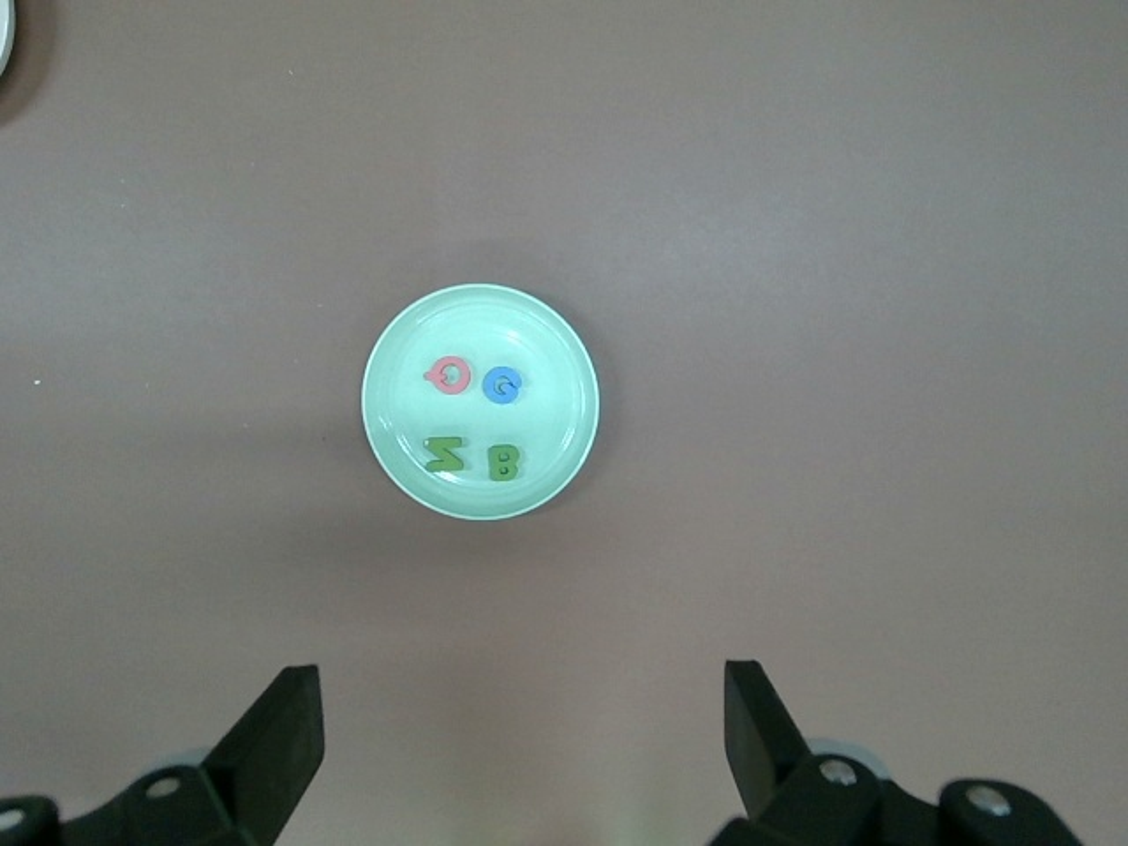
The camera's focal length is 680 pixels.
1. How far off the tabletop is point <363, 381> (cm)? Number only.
2.8
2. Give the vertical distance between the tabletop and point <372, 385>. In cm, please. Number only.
2.3
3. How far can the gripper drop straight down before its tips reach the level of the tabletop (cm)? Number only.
43.6
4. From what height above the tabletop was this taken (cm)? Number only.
58.9
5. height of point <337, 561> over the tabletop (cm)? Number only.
0.0
